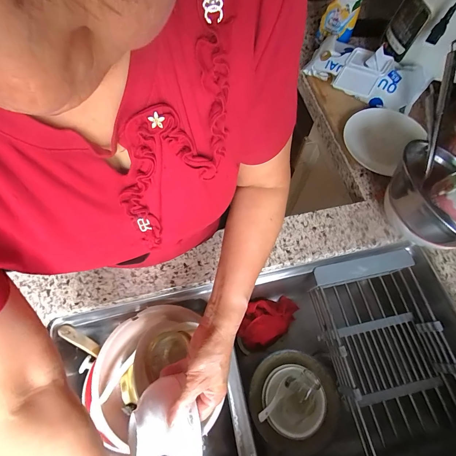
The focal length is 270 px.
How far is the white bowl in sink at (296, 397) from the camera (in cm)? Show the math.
Edges: (292, 364), (292, 439)
Actual size ≈ 16.8 cm
Size in the image = 439 - 364 = 75 px
Depth = focal length * actual size / size in the image = 270 * 16.8 / 75 = 60.5 cm
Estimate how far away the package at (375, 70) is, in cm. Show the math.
Edges: (318, 47), (420, 96)
Actual size ≈ 28.2 cm
Size in the image = sqrt((420 - 318)^2 + (96 - 47)^2) = 113 px
Depth = focal length * actual size / size in the image = 270 * 28.2 / 113 = 67.4 cm
